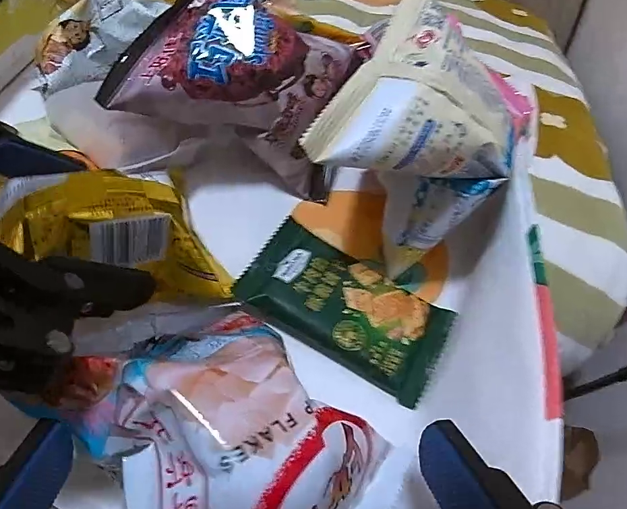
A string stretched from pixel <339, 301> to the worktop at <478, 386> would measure 0.069 m.
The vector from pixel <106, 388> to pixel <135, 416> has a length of 0.011 m.
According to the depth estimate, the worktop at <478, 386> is 0.136 m from the camera.
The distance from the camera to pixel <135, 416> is 0.083 m.
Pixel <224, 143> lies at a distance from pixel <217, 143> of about 0.006 m.
